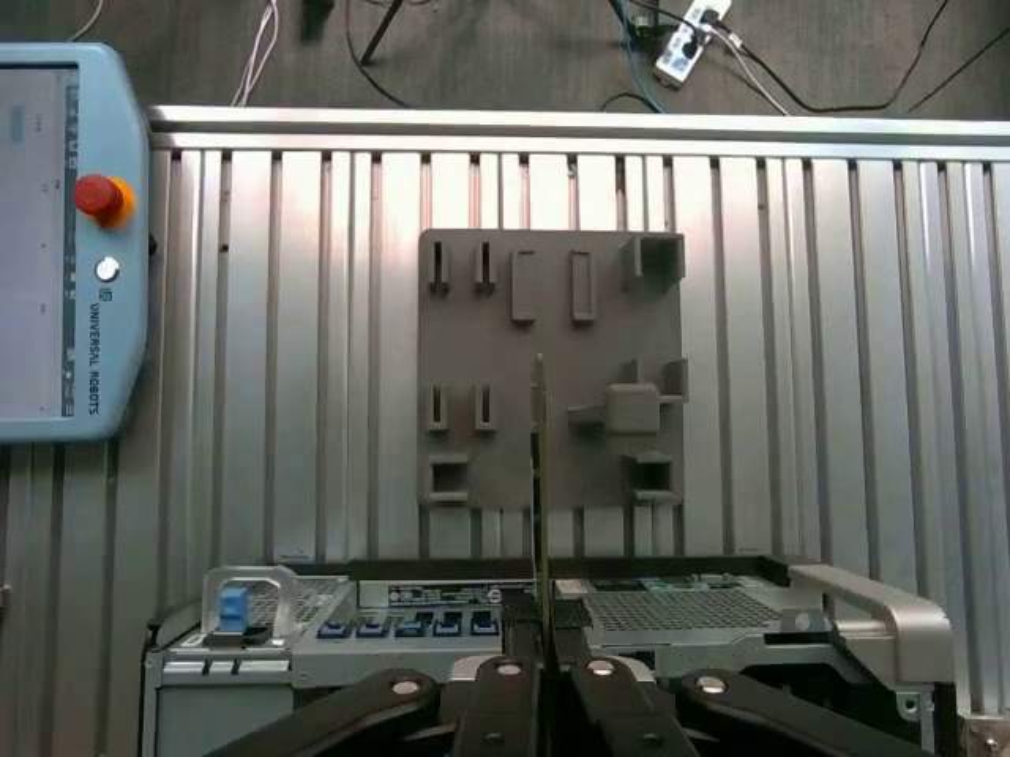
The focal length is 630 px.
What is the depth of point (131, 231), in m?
0.449
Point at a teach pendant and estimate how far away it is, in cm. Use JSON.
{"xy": [63, 237], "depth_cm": 45.1}
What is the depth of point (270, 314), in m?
0.493
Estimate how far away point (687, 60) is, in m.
1.388
